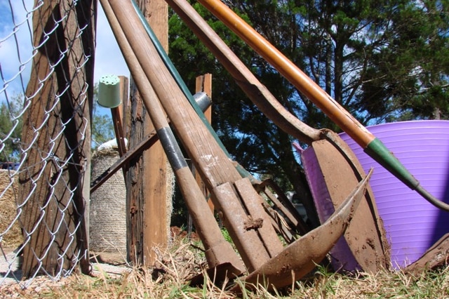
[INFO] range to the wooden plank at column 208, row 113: 4.62 m
